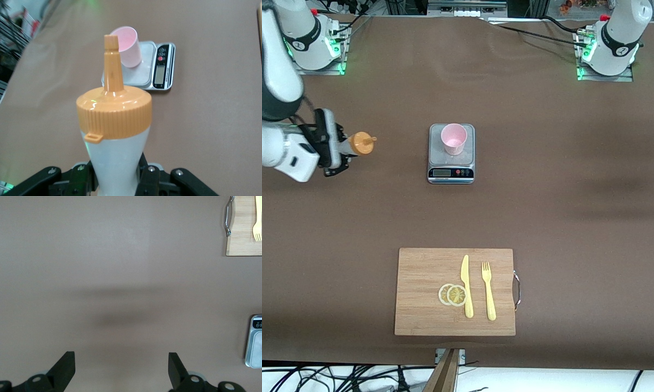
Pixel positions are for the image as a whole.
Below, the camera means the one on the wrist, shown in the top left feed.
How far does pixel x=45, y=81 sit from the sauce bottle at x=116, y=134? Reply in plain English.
That's roughly 599 mm.
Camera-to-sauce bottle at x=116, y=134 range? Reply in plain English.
I'd estimate 94 mm.
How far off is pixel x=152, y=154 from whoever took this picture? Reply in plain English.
Approximately 371 mm.
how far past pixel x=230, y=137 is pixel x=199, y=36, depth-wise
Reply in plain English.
Looks like 116 mm.
